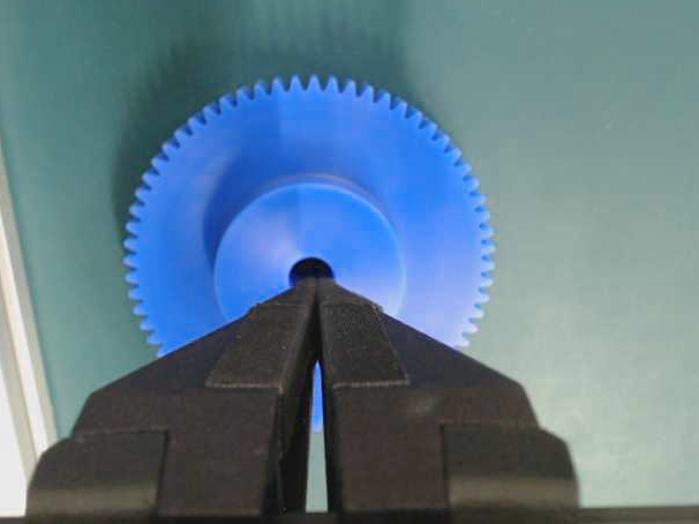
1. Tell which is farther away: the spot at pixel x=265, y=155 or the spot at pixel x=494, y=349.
The spot at pixel x=494, y=349.
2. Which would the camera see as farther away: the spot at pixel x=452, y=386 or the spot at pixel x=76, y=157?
The spot at pixel x=76, y=157.
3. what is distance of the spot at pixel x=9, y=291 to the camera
Roughly 0.205 m.
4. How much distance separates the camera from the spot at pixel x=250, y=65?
Roughly 0.201 m.
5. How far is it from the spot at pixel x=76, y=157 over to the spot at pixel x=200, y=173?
Roughly 0.040 m.
